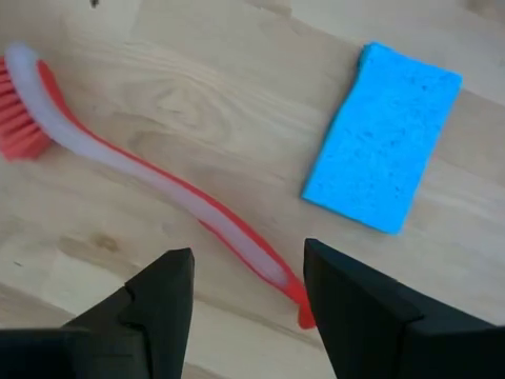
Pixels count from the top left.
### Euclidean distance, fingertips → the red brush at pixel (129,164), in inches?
5.1

